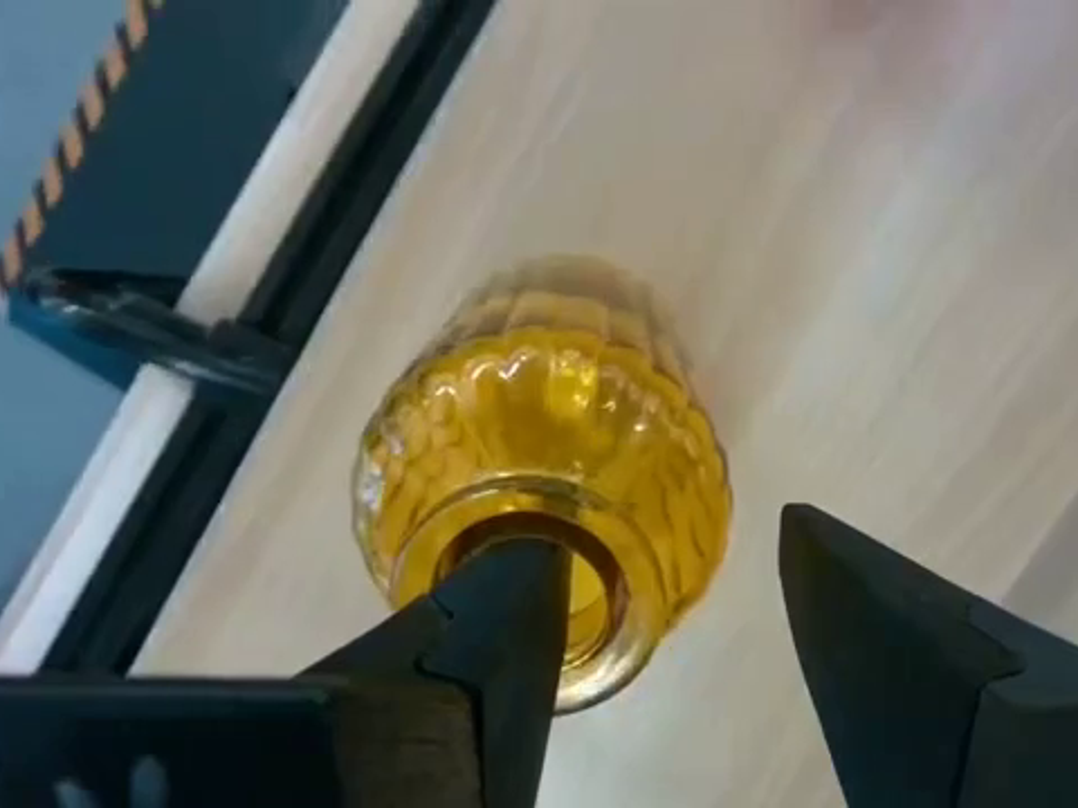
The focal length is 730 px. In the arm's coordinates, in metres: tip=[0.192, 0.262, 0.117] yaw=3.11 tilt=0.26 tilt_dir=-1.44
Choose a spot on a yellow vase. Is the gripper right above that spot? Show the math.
Yellow vase: at (537, 436)
Where the gripper would land: (687, 537)
Gap right in the picture ≈ -0.021 m
Gap up in the picture ≈ 0.015 m
Picture right, in the arm's axes = (cos(yaw), sin(yaw)) = (cos(3.11), sin(3.11)) = (-1.000, 0.032)
Picture up, in the arm's axes = (-sin(yaw), cos(yaw)) = (-0.032, -1.000)
Move = gap right * picture right + gap up * picture up = -0.021 * (-1.000, 0.032) + 0.015 * (-0.032, -1.000) = (0.021, -0.016) m
New position = tip + move = (0.192, 0.262) + (0.021, -0.016) = (0.213, 0.246) m
Distance to move = sqrt(0.021^2 + (-0.016)^2) = 0.026 m
Lined up (within 0.02 m)? 0.026 >= 0.02, so no
